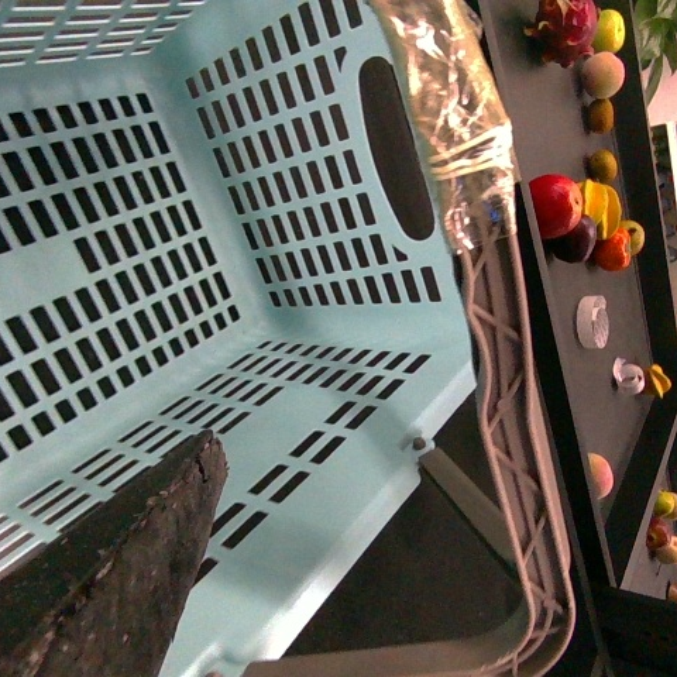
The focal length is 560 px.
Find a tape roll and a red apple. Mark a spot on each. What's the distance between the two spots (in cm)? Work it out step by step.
Tape roll: at (591, 310), depth ≈ 108.8 cm
Red apple: at (556, 196), depth ≈ 86.1 cm
Gap across the image ≈ 21.0 cm
Depth gap = 108.8 - 86.1 = 22.7 cm
Total distance = √(gap across the image² + depth gap²) = √(21.0² + 22.7²) = 30.9 cm
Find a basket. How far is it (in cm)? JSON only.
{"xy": [192, 243], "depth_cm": 40.3}
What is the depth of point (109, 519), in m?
0.075
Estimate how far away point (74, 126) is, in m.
0.341
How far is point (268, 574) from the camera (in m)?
0.223
